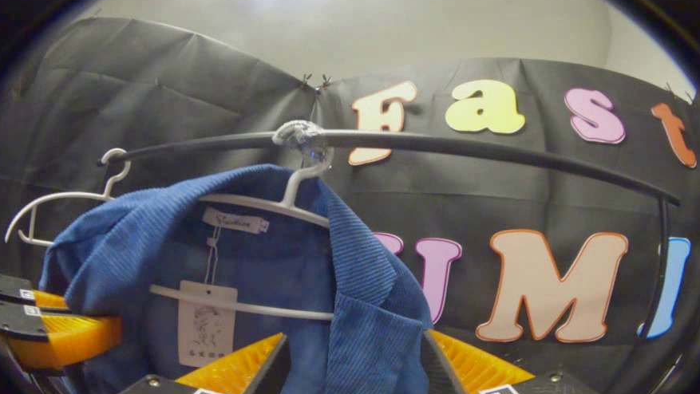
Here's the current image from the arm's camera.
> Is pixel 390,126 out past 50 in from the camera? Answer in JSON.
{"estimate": false}
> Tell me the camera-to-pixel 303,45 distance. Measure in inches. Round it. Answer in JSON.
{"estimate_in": 40}
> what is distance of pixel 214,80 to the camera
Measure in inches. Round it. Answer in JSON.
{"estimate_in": 28}
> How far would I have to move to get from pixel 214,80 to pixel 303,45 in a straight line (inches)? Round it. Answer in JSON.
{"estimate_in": 22}
